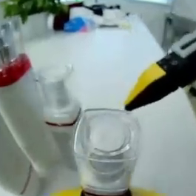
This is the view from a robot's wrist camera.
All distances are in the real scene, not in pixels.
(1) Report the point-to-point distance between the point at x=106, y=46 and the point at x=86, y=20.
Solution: It's about 12 inches.
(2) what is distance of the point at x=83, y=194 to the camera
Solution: It's roughly 4 inches from the lens.
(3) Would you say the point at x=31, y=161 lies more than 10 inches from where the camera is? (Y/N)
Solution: N
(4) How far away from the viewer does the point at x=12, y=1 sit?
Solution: Estimated at 25 inches.
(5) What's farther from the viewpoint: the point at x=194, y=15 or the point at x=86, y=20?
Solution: That's the point at x=194, y=15.
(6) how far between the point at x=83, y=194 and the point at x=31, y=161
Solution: Straight line: 4 inches.
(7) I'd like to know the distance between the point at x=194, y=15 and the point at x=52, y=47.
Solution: Approximately 80 inches.
